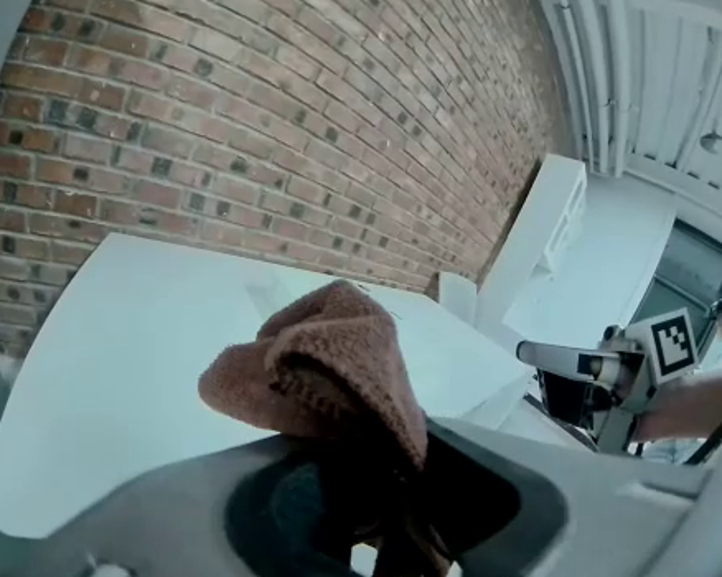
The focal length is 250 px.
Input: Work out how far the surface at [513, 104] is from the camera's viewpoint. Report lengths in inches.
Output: I'd estimate 38.8 inches.
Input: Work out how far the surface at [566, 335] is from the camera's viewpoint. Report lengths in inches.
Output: I'd estimate 80.5 inches.
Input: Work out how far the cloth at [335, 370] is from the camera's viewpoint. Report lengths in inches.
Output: I'd estimate 2.4 inches.
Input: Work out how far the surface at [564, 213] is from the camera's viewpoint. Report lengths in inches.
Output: I'd estimate 48.4 inches.
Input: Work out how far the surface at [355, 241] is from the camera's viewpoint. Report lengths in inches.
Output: I'd estimate 34.7 inches.
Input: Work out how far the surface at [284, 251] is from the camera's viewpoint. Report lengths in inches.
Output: I'd estimate 29.4 inches.
